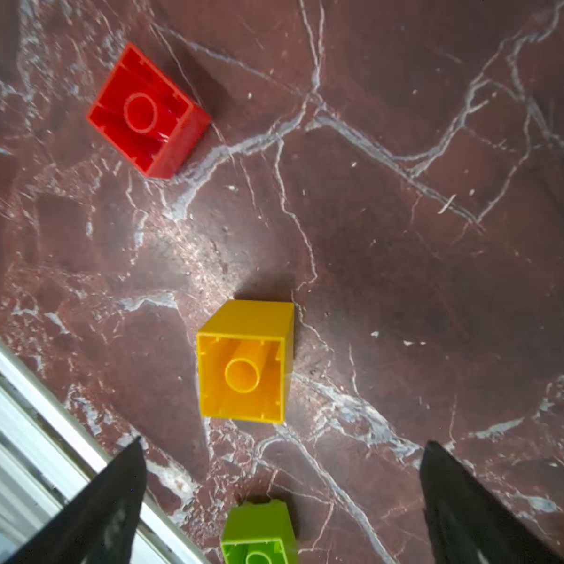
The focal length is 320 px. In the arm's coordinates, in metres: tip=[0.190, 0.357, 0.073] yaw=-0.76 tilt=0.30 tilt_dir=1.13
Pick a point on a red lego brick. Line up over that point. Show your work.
Red lego brick: at (143, 112)
Spot straight below the gripper: (289, 414)
Error right in the image ≈ -0.059 m
Error up in the image ≈ 0.103 m
Image right, in the arm's axes = (cos(yaw), sin(yaw)) = (cos(-0.76), sin(-0.76)) = (0.725, -0.689)
Image up, in the arm's axes = (-sin(yaw), cos(yaw)) = (0.689, 0.725)
Move = error right × image right + error up × image up = -0.059 × (0.725, -0.689) + 0.103 × (0.689, 0.725) = (0.028, 0.115) m
New position = tip + move = (0.190, 0.357) + (0.028, 0.115) = (0.218, 0.472) m
Length of the move = √(0.028² + 0.115²) = 0.118 m
Lined up to begin with (within 0.02 m)? 0.118 ≥ 0.02, so no
